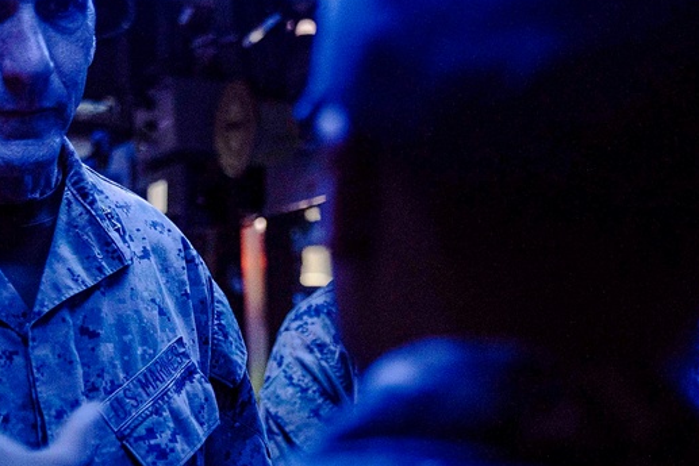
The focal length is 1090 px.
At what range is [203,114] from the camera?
6.64 metres

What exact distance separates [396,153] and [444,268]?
0.07 m

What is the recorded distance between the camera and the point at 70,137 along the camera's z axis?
7.69 meters

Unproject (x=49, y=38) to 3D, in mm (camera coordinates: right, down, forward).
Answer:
(-488, -316, 1743)

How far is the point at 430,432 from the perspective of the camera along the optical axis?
62 cm

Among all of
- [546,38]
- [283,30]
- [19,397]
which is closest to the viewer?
[546,38]

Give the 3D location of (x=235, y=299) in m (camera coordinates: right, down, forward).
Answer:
(-0.77, 0.45, 7.43)

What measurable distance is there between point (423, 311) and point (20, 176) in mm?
1199

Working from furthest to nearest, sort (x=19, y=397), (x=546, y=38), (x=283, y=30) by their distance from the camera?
(x=283, y=30)
(x=19, y=397)
(x=546, y=38)

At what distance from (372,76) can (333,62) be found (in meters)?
0.04

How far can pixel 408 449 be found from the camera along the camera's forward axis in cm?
62

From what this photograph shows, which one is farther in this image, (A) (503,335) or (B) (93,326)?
(B) (93,326)

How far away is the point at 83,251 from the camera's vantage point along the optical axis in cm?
179

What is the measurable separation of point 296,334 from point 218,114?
3743 millimetres

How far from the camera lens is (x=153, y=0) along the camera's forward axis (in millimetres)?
6477

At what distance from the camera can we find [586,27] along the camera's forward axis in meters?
0.61

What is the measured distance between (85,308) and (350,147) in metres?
1.19

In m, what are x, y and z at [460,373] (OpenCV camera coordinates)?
(0.06, 0.08, 0.63)

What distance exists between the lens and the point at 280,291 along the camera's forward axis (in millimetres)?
8061

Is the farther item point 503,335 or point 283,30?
point 283,30

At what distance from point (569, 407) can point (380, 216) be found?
0.15m

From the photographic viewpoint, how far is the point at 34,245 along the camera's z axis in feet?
5.92

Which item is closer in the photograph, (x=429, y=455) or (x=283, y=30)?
(x=429, y=455)
